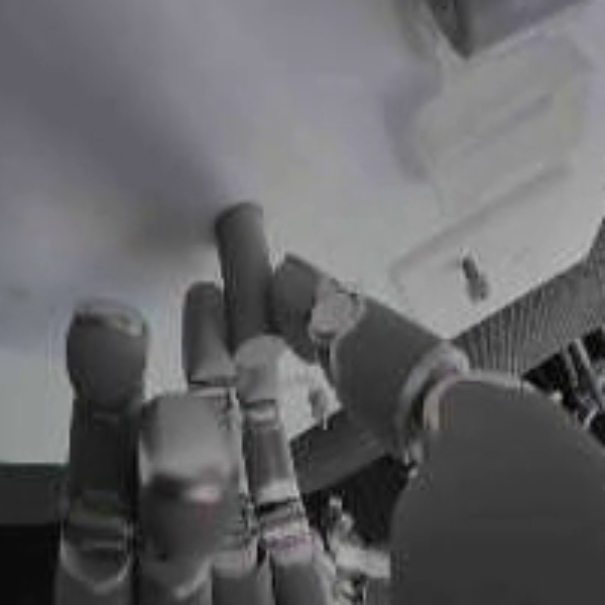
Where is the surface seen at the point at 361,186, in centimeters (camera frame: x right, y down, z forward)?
(2.3, -3.8, 16.2)

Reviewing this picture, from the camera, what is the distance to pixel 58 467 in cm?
23.6

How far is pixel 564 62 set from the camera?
123 millimetres

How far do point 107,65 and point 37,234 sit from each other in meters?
0.052

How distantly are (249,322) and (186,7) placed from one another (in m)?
0.069

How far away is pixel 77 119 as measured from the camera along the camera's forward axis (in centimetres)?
10.0

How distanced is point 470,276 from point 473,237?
19 millimetres

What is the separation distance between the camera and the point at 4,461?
7.93 inches

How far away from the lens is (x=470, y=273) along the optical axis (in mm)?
217

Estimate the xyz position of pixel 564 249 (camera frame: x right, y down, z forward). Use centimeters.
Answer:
(20.0, -4.2, 27.7)

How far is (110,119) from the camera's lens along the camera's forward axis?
104 millimetres

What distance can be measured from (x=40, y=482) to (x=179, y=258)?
193 mm

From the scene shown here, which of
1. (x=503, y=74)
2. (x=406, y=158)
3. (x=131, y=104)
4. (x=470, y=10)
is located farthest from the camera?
(x=406, y=158)

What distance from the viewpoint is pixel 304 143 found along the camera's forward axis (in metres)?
0.138

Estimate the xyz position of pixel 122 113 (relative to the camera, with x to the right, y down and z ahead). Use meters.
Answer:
(-0.049, -0.043, 0.105)

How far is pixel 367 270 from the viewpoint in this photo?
0.211 metres

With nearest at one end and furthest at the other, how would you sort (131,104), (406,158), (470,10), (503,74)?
1. (470,10)
2. (131,104)
3. (503,74)
4. (406,158)

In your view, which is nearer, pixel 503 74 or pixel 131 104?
pixel 131 104

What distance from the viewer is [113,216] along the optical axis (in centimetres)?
12.8

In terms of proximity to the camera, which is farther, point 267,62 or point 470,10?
point 267,62

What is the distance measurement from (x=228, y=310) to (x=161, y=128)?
4.7 cm

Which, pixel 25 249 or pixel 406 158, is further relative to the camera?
pixel 406 158

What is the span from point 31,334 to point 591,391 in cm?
129.0
